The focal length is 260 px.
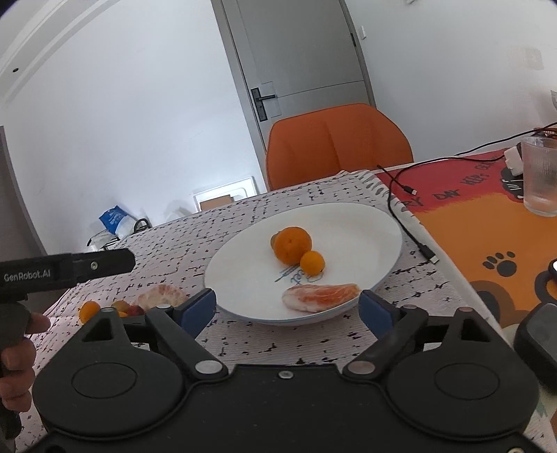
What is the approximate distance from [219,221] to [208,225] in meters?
0.026

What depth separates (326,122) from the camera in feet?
2.679

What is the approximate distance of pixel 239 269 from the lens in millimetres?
289

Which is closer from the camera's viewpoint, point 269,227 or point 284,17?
point 269,227

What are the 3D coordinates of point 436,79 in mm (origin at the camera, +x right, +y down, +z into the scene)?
(611, -612, 799)

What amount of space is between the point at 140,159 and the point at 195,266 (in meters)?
1.768

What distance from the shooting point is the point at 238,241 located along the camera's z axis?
1.053 ft

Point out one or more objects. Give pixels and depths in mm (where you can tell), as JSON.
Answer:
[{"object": "large orange", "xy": [291, 245], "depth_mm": 287}, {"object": "cable", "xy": [427, 252]}, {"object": "peeled segment", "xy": [320, 296], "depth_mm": 202}]

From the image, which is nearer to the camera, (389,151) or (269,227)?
(269,227)

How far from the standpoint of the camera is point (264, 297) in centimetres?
25.5

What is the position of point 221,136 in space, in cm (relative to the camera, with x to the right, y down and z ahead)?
(-44.7, -64.1, 167.0)

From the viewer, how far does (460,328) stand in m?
0.066

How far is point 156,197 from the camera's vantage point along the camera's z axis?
184.1cm

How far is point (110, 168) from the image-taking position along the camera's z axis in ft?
5.623

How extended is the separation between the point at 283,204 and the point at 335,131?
466 millimetres

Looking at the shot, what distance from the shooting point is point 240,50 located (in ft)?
4.623

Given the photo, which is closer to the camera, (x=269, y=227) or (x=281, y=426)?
(x=281, y=426)

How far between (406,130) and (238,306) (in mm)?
1409
